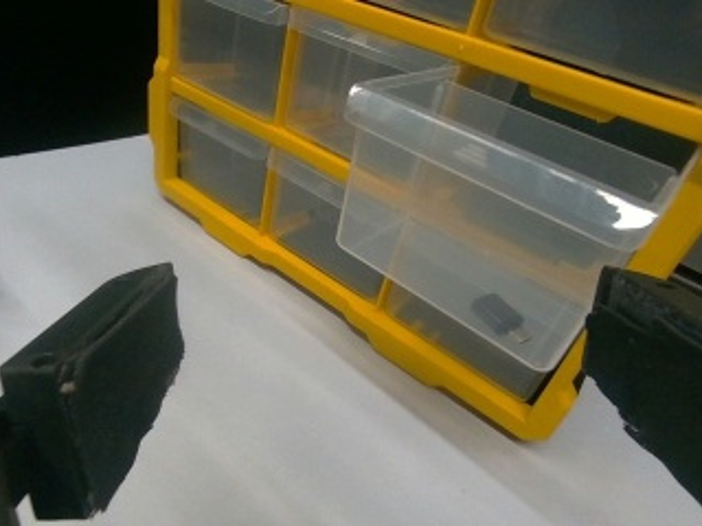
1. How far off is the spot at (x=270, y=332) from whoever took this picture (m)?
It's roughly 0.346 meters from the lens.
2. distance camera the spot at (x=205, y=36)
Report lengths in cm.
Looks like 35.9 centimeters.
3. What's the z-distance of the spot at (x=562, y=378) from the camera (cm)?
The camera is 27.4 centimeters from the spot at (x=562, y=378).
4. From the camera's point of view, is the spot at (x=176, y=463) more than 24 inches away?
no
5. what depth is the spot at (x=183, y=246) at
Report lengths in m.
Depth: 0.405 meters.
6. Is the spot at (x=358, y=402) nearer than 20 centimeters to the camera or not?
no
